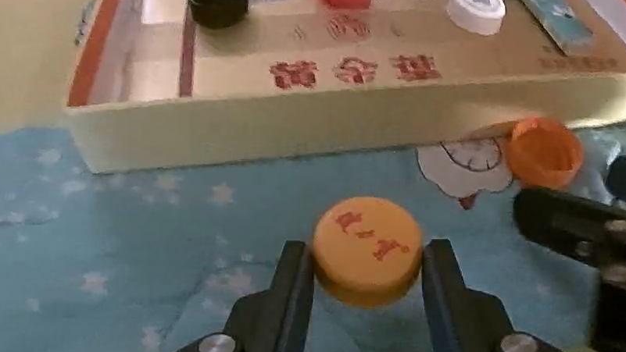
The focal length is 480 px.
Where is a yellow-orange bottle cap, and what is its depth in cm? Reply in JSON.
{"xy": [368, 250], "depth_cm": 12.0}
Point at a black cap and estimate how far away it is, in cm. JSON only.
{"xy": [217, 1], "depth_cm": 21.6}
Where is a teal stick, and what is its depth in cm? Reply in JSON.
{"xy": [552, 4], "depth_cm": 25.7}
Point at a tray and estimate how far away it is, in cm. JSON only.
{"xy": [259, 136], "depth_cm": 16.3}
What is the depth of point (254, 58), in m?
0.21
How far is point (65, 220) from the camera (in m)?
0.14
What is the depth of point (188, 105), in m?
0.14
